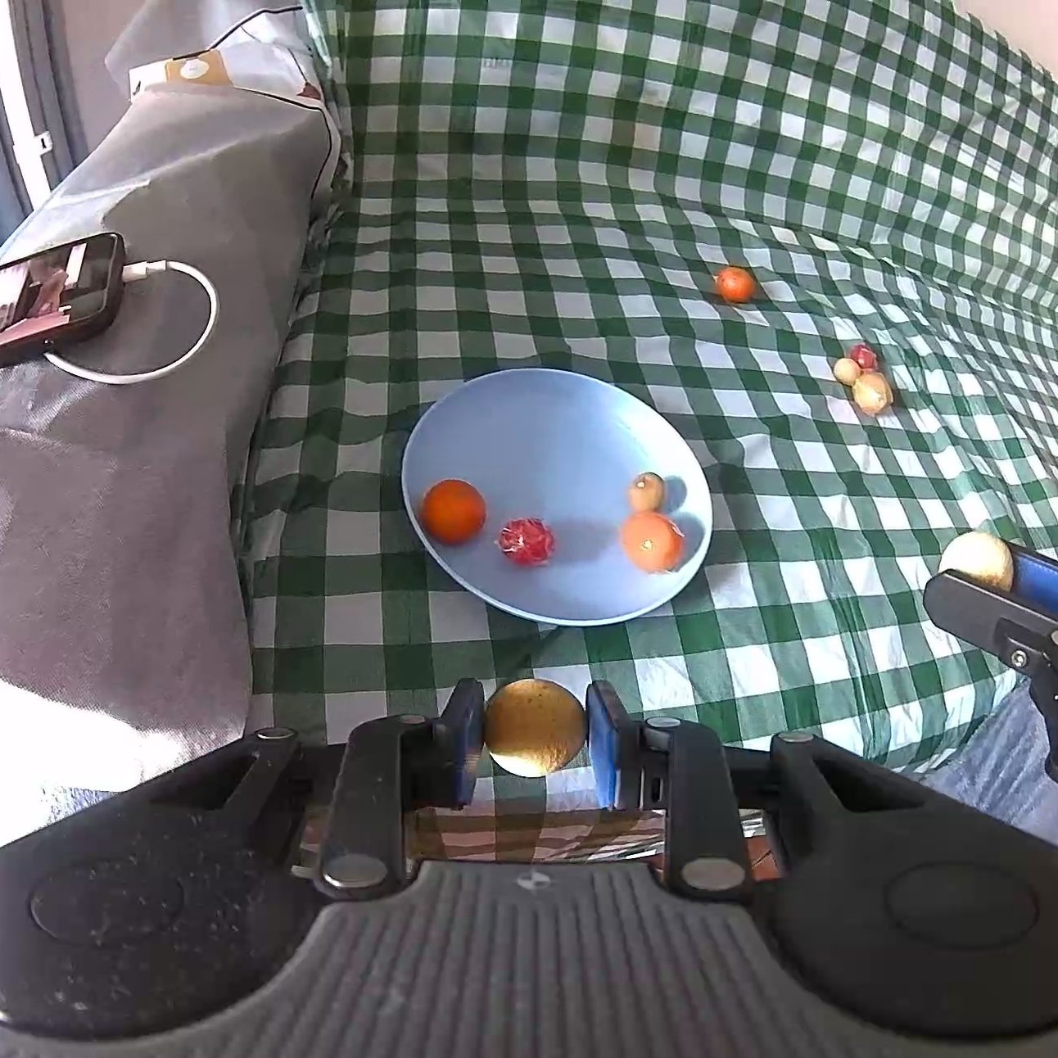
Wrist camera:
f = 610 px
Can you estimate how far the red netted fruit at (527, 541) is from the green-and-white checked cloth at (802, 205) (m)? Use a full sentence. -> The distance separating the green-and-white checked cloth and the red netted fruit at (527, 541) is roughly 0.621 meters.
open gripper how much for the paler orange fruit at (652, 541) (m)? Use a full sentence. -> Edge to edge, the paler orange fruit at (652, 541) spans 0.040 meters.
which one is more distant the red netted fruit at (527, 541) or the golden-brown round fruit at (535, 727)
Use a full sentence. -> Comparing the golden-brown round fruit at (535, 727) and the red netted fruit at (527, 541), the more distant object is the red netted fruit.
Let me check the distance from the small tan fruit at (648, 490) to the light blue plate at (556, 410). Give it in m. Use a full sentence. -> The estimated distance from the light blue plate to the small tan fruit at (648, 490) is 0.089 meters.
